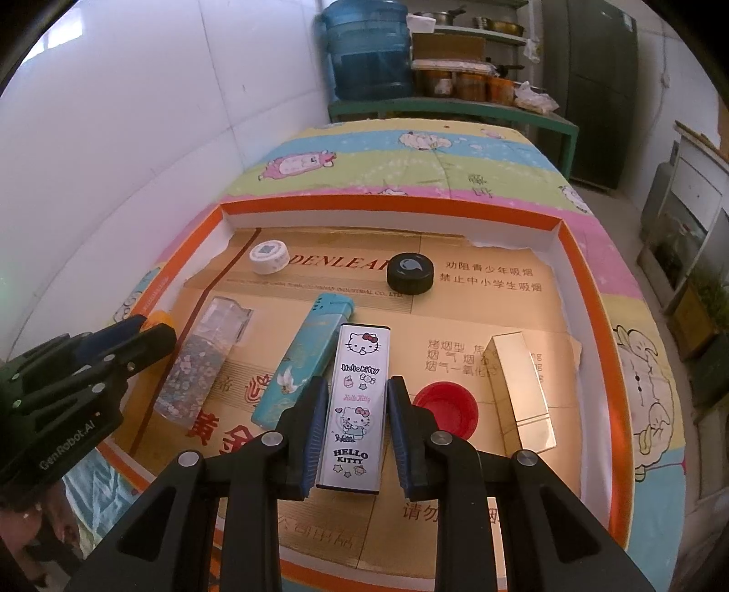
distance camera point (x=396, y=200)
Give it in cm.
Close to 19.8 centimetres.
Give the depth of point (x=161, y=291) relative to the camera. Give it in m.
Around 0.179 metres.
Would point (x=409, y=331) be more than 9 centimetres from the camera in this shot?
yes
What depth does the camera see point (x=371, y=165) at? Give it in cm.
The depth is 32.0 centimetres.
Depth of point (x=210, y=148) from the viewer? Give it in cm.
31.8 centimetres, roughly.
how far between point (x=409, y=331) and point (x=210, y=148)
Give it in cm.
Roughly 38.8 centimetres.
